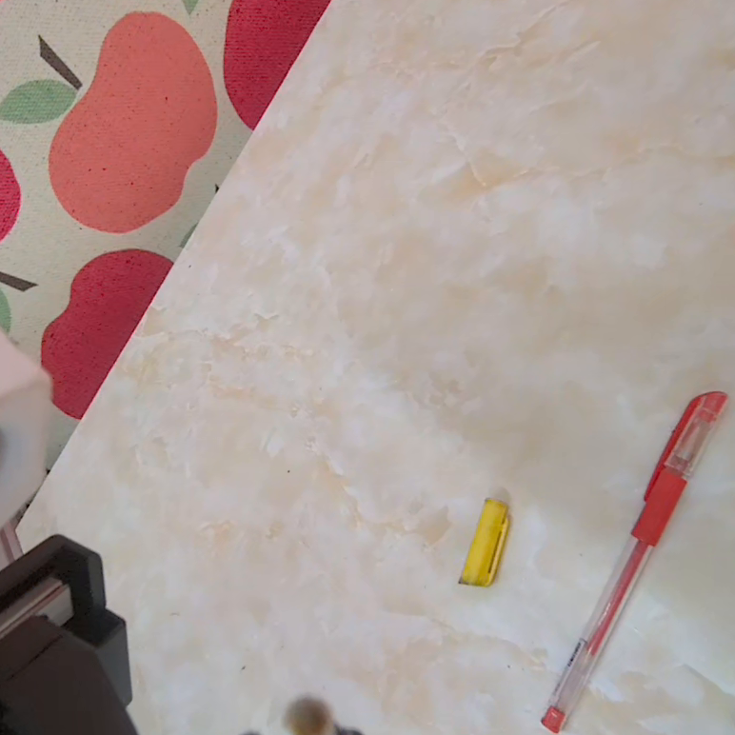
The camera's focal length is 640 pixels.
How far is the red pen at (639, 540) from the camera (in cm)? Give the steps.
Physical size ≈ 15.2 cm
Edges: (548, 728), (712, 391)
Apparent size = sqrt((712 - 548)^2 + (728 - 391)^2) = 375 px
Distance = focal length * physical size / apparent size = 640 * 15.2 / 375 = 25.9 cm
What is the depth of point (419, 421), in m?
0.37
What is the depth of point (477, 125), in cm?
41.7
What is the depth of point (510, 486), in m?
0.32
